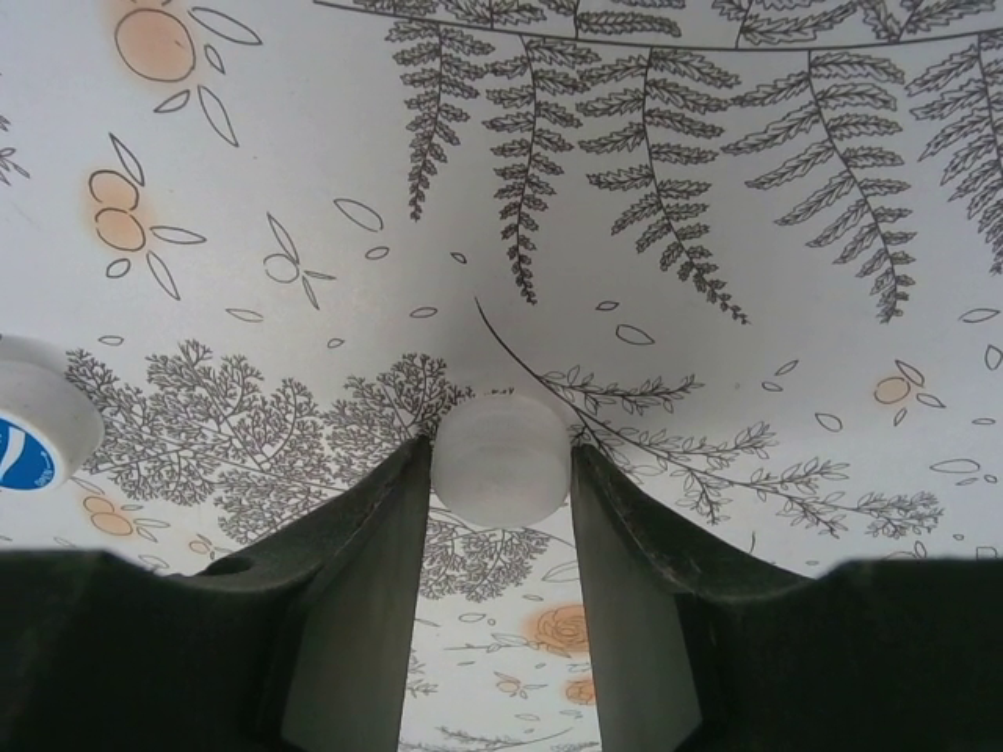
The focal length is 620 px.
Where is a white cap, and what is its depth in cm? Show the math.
Location: (499, 442)
Edge pixels: (500, 395), (500, 528)
Size in the image = 528 - 395 = 133 px
True size: about 3.1 cm
Depth = focal length * true size / size in the image = 620 * 3.1 / 133 = 14.5 cm
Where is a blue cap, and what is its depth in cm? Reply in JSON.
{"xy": [22, 451], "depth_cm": 13.7}
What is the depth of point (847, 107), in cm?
10.0
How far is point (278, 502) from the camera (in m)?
0.164
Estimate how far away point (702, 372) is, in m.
0.133
